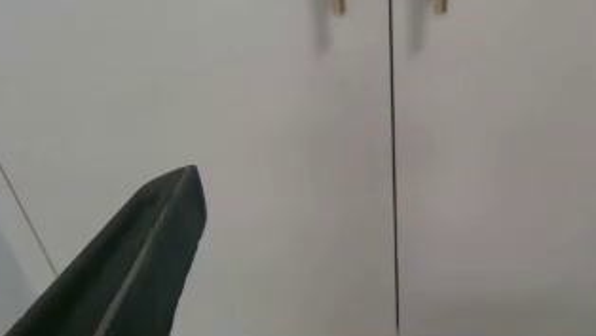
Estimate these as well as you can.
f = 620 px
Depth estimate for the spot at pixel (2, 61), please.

approx. 61.5 cm

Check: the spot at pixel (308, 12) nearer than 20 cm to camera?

no

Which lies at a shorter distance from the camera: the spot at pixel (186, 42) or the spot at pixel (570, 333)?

the spot at pixel (186, 42)

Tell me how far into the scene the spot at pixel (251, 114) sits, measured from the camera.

approx. 62.0 cm

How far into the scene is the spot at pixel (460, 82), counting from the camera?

approx. 57.2 cm

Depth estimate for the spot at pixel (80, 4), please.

approx. 57.3 cm

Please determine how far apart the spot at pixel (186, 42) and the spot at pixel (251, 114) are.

approx. 8.9 cm

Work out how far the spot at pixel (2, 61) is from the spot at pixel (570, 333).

approx. 71.9 cm

